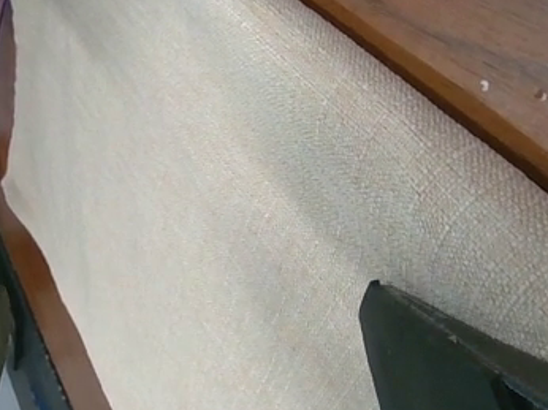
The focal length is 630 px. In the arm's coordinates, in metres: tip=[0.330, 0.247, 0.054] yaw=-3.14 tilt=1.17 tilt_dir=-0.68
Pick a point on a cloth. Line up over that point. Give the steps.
Cloth: at (220, 168)
Spot straight below the gripper: (319, 269)
Gap right in the image ≈ -0.049 m
Gap up in the image ≈ 0.020 m
Image right, in the arm's axes = (cos(yaw), sin(yaw)) = (cos(-3.14), sin(-3.14)) = (-1.000, -0.002)
Image up, in the arm's axes = (-sin(yaw), cos(yaw)) = (0.002, -1.000)
Move = gap right × image right + gap up × image up = -0.049 × (-1.000, -0.002) + 0.020 × (0.002, -1.000) = (0.049, -0.020) m
Target = tip + move = (0.330, 0.247) + (0.049, -0.020) = (0.379, 0.227) m
Distance to move = √(0.049² + (-0.020)²) = 0.053 m
Lined up to begin with (within 0.02 m)? 0.053 ≥ 0.02, so no
